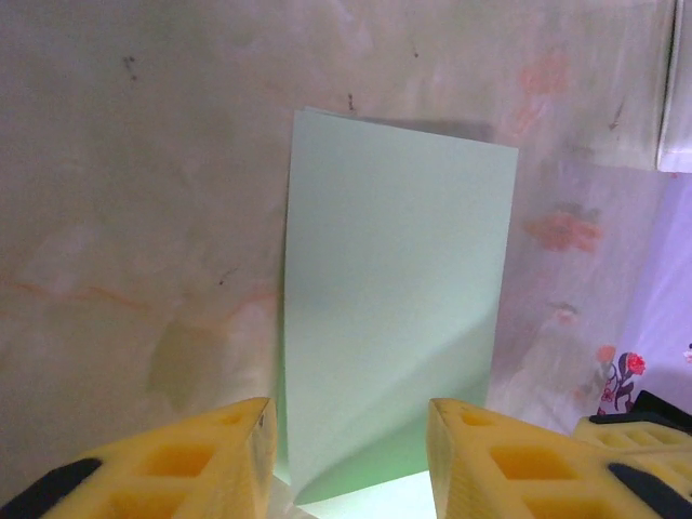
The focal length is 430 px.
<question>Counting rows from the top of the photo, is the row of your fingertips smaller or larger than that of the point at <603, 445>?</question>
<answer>Smaller</answer>
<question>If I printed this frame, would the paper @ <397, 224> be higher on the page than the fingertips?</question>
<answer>Yes</answer>
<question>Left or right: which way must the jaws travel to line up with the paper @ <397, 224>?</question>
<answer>Right</answer>
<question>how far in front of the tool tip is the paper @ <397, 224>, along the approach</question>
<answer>Around 4.8 cm</answer>
